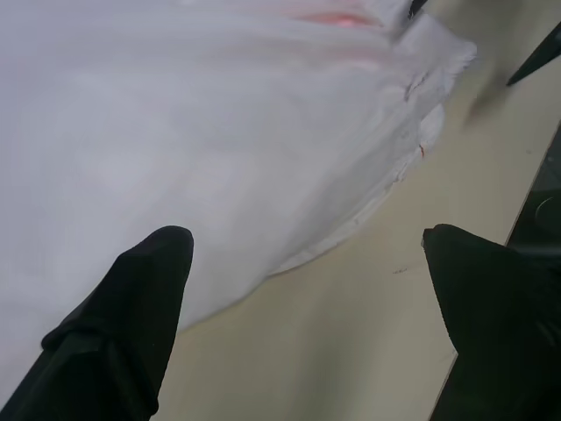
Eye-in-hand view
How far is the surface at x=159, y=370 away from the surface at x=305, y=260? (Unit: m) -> 0.128 m
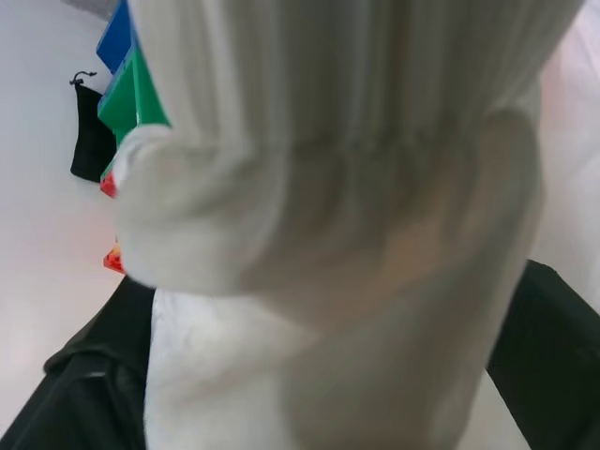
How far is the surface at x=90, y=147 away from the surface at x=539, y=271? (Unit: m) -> 0.643 m
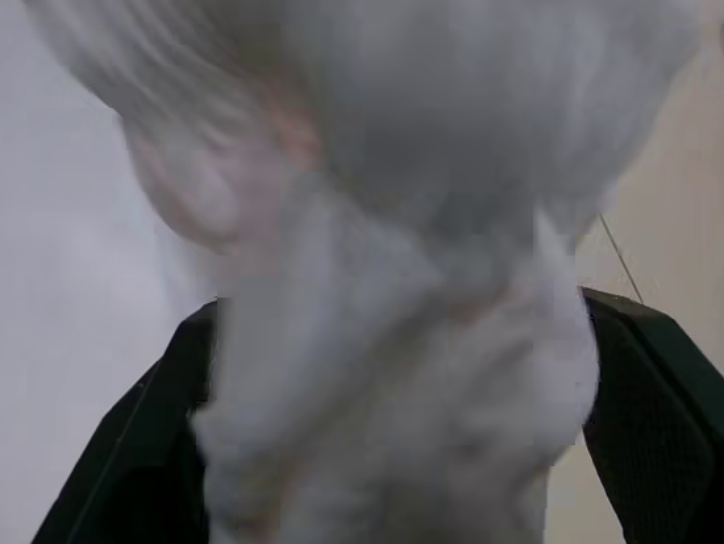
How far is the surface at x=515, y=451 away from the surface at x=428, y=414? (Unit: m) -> 0.012 m
